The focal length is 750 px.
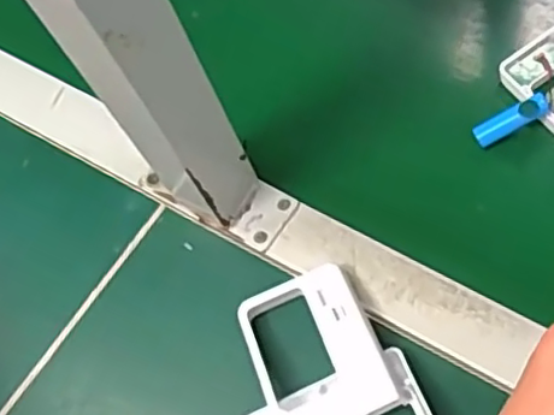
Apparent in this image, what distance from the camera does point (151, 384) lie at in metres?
0.44

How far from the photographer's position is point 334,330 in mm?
412

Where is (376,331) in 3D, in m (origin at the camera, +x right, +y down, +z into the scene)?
(0.056, 0.069, 0.415)

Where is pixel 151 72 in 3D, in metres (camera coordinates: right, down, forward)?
(-0.055, -0.061, 0.347)

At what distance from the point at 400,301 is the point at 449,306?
29 mm

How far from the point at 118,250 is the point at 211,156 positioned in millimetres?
103

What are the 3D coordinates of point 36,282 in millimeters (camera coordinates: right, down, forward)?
(-141, 44, 488)

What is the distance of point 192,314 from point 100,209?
0.10m

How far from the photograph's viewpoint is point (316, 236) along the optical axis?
0.46 metres

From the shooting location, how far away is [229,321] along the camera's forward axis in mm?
438

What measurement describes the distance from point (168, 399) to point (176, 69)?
0.610ft

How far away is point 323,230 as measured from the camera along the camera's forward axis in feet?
1.52

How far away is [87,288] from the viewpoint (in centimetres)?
48.1

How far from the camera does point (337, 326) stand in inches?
16.23

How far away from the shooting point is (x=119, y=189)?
0.51m

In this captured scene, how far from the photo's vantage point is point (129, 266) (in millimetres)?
481

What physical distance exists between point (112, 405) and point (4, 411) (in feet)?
0.20
